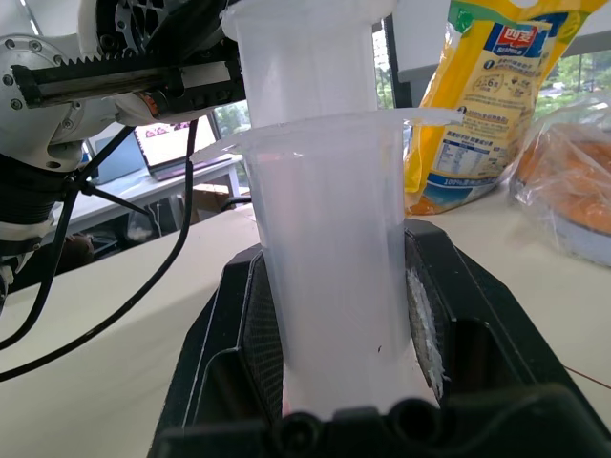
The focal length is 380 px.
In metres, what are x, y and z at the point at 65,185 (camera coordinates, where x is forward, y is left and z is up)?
(0.228, 0.143, 0.026)

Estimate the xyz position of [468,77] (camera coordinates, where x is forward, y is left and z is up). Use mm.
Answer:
(355, -158, 142)

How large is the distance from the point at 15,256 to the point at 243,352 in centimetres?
24.7

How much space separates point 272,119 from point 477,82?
34.5cm

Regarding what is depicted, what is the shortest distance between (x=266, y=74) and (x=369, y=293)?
0.050 metres

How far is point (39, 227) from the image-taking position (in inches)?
9.36

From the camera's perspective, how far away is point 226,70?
14.0 centimetres

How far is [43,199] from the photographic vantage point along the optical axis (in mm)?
226

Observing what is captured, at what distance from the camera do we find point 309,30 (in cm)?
7.2

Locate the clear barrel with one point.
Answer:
(325, 266)

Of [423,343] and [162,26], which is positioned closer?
[423,343]

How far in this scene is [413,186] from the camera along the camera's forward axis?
0.433 m

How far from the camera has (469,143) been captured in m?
0.388

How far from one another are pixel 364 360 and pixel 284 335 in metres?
0.019

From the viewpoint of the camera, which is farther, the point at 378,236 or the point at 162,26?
the point at 162,26

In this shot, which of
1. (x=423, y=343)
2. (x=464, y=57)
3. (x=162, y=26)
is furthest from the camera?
(x=464, y=57)

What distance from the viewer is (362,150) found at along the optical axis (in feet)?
0.242

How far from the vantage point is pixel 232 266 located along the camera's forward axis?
0.080 m
